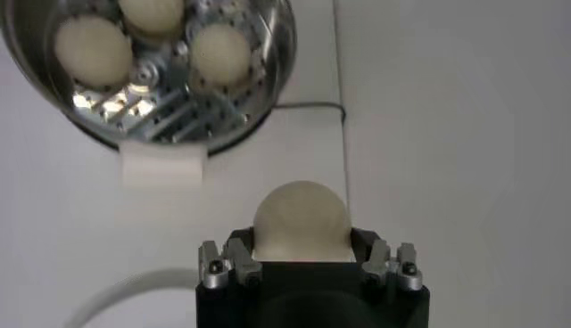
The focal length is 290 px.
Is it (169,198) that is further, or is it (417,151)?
(417,151)

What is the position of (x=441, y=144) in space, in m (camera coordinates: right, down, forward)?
(0.350, -0.047, 0.669)

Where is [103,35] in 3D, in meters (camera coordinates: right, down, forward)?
(-0.206, -0.145, 0.323)

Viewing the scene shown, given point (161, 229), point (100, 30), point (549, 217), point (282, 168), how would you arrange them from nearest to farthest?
point (100, 30), point (161, 229), point (282, 168), point (549, 217)

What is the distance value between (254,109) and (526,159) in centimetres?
73.8

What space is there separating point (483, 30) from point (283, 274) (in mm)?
945

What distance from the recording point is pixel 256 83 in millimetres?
411

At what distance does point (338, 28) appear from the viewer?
65.7cm

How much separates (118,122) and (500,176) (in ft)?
2.626

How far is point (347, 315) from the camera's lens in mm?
123

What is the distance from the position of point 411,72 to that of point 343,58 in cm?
17.9

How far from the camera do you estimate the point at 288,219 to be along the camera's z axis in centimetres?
21.4

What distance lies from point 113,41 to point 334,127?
1.324ft

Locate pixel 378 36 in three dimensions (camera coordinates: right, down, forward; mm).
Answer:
(212, -303, 686)

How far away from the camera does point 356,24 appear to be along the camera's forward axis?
2.198 feet

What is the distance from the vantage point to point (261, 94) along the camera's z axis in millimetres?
408

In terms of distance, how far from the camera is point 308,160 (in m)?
0.568

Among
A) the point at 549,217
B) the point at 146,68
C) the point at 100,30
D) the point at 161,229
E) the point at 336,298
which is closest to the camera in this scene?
the point at 336,298

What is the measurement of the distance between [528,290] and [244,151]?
70.7 centimetres

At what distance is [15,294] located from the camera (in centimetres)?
40.3

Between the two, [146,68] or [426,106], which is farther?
[426,106]

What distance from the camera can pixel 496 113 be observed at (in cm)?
74.3

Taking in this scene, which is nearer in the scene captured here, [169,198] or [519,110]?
[169,198]
